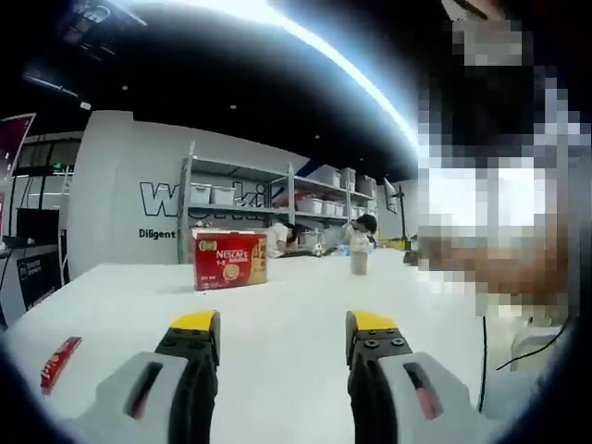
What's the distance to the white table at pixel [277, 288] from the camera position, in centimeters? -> 58.2
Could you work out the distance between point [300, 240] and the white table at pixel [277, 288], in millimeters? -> 2650
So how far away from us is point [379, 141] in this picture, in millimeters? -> 3251
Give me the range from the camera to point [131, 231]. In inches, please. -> 76.0
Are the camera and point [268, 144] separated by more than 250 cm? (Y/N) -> Y
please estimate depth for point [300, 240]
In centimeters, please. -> 322.0
